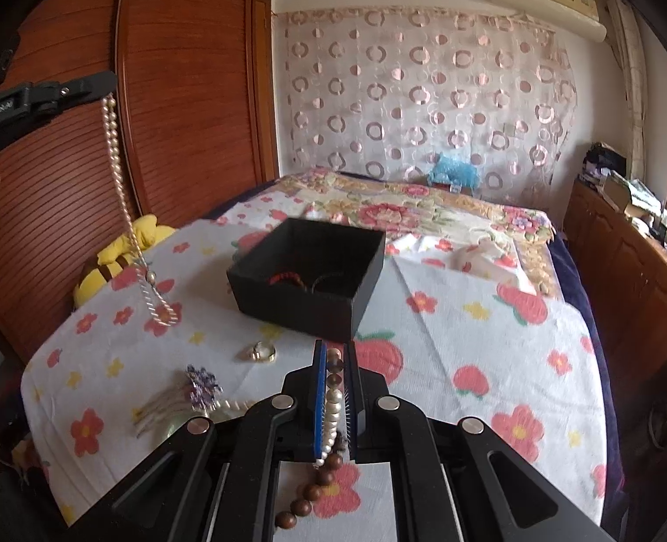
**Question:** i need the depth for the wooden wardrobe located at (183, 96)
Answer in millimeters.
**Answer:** 772

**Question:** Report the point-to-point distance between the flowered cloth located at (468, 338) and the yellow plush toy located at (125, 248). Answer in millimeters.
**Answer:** 757

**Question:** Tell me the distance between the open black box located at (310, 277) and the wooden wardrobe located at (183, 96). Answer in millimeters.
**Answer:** 997

